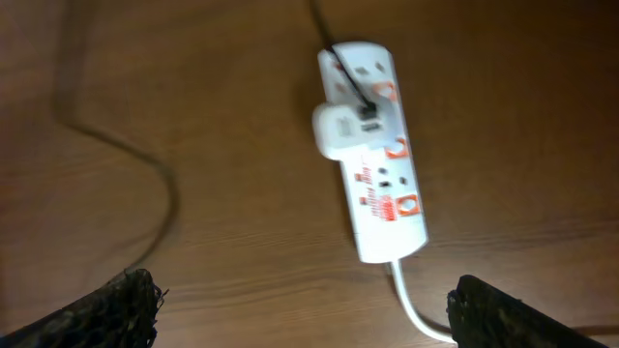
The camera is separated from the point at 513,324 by 69mm.
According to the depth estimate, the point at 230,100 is 331mm from the camera.
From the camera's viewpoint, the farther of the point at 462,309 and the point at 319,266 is the point at 319,266.
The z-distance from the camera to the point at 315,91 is 322mm.
